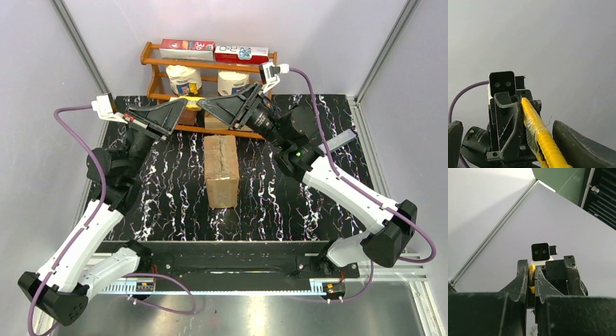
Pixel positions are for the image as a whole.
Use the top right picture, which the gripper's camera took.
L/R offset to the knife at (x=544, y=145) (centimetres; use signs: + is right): 2.1
